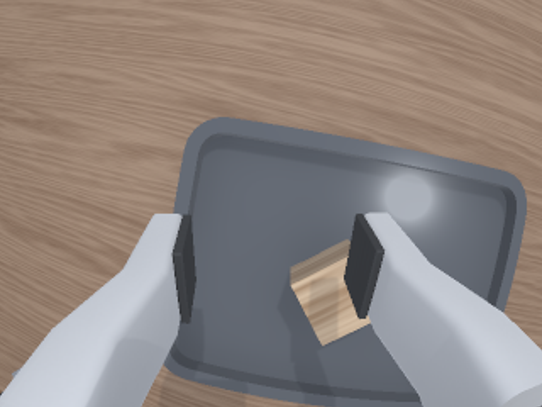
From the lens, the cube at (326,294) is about 0.148 metres away.
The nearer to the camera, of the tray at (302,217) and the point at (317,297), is the point at (317,297).
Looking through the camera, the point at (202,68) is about 0.181 metres away.
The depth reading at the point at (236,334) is 0.185 metres.
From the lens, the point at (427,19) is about 0.173 metres away.
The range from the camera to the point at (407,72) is 0.175 metres.
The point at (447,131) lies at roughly 0.176 metres from the camera.
